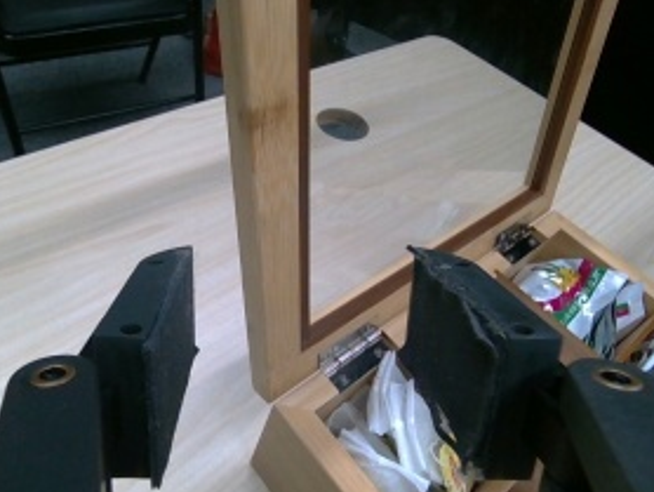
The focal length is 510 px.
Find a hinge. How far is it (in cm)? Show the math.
Pixel: (354, 356)
Opposite edges: (344, 340), (366, 371)
Apparent size = sqrt((366 - 344)^2 + (371 - 340)^2) = 38 px
Physical size ≈ 1.7 cm
Depth = focal length * physical size / apparent size = 510 * 1.7 / 38 = 22.8 cm
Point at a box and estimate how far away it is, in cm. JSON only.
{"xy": [436, 116], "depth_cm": 21.3}
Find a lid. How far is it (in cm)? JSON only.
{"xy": [401, 142], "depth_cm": 20.4}
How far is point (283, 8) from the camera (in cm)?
13.2
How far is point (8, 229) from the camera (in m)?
0.341
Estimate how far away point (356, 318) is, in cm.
22.9
